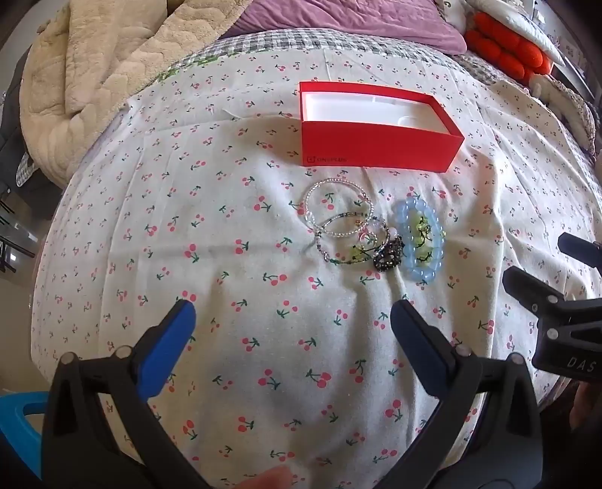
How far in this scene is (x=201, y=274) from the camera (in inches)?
7.24

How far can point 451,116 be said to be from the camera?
0.274 meters

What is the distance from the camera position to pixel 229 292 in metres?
0.174

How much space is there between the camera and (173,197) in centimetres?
22.5

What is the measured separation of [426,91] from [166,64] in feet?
1.741

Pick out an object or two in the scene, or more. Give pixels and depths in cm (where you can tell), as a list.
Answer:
- light blue bead bracelet [421, 237]
- open red box [376, 141]: 20.1 cm
- beige blanket [98, 75]

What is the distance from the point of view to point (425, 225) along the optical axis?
19.0cm

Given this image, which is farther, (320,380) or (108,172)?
(108,172)

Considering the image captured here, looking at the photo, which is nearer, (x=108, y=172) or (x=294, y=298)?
(x=294, y=298)

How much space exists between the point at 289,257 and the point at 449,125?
0.782ft

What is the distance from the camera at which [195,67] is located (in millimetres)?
328

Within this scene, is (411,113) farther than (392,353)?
Yes

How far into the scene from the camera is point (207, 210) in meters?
0.211

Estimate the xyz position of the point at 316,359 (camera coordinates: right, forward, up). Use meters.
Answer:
(0.018, 0.148, -0.087)

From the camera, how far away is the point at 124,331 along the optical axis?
0.534ft

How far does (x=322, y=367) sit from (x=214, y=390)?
0.269ft

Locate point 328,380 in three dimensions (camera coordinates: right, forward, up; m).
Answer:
(0.026, 0.141, -0.102)

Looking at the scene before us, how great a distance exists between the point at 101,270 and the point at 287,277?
0.219 meters
